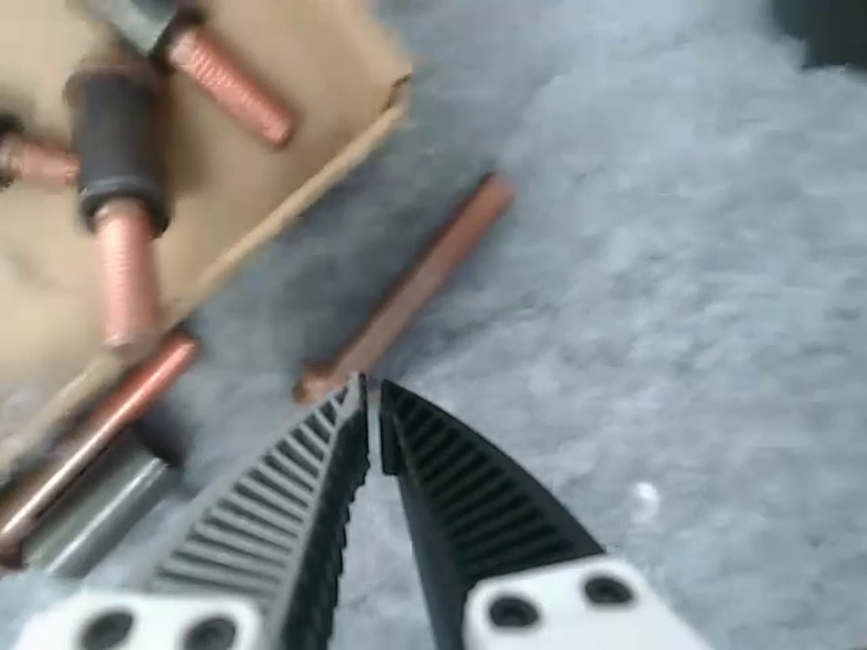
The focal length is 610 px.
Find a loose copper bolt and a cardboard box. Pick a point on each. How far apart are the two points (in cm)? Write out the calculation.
Loose copper bolt: at (413, 280), depth ≈ 14.7 cm
Cardboard box: at (291, 175), depth ≈ 14.6 cm
Difference across the image ≈ 3.8 cm
Depth difference = 14.7 − 14.6 = 0.1 cm
Straight-line distance = √(difference across the image² + depth difference²) = √(3.8² + 0.1²) = 3.8 cm
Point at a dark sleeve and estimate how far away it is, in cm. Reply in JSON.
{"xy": [88, 503], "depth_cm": 13.8}
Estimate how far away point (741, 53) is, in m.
0.152
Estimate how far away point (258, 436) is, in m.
0.152
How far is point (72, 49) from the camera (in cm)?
14.0
